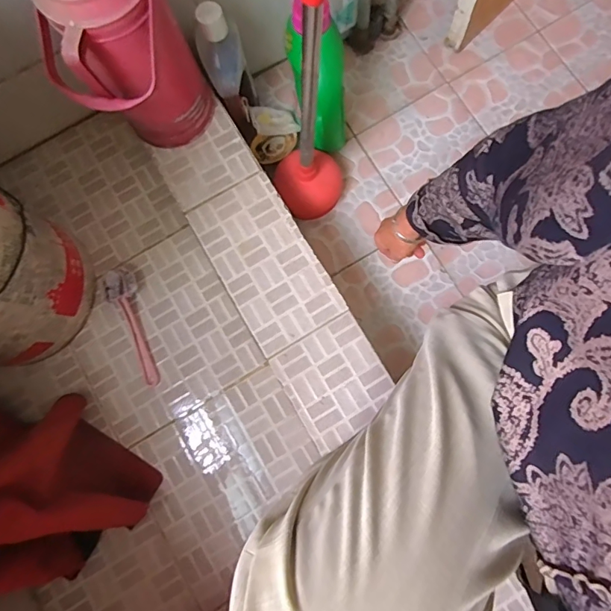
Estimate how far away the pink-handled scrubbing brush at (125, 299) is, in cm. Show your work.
Opposite edges: (119, 268), (150, 386)
Physical span across the line of sight ≈ 21.7 cm
Apparent span = √((150 - 119)² + (386 - 268)²) = 122 px
Focal length ≈ 440 px
Depth = focal length · physical span / apparent span = 440 · 21.7 / 122 = 78.3 cm
